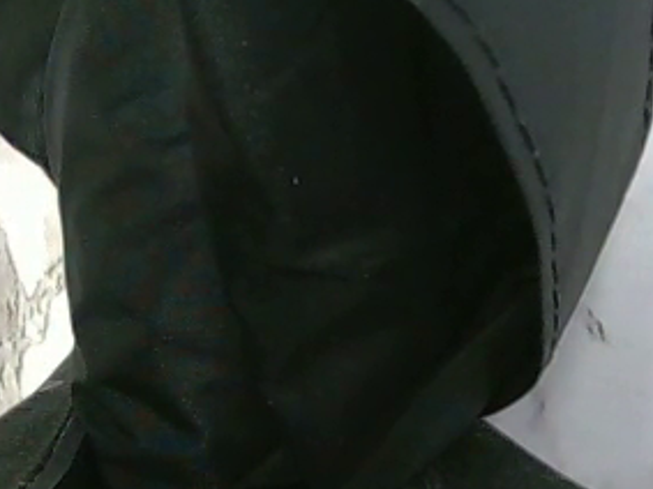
### Which sits in front relative to the camera, the surface at 51,351 or the surface at 381,330?
The surface at 381,330.

### What depth does the camera see the surface at 63,74 at, in inches? A rough figure will do.
4 inches.

### Can you tell how far the surface at 104,257 is from the camera, in inches? A rough figure will do.
4 inches.

